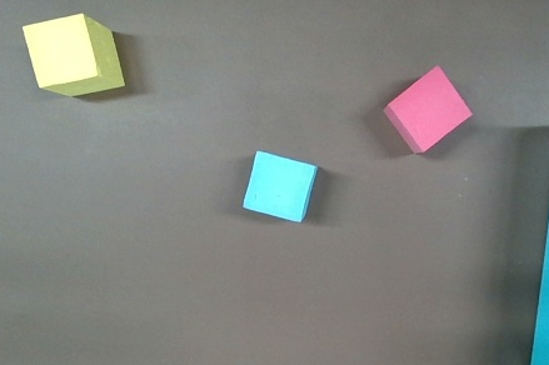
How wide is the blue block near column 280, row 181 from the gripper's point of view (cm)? 6.2 centimetres
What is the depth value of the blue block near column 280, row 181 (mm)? 489 millimetres
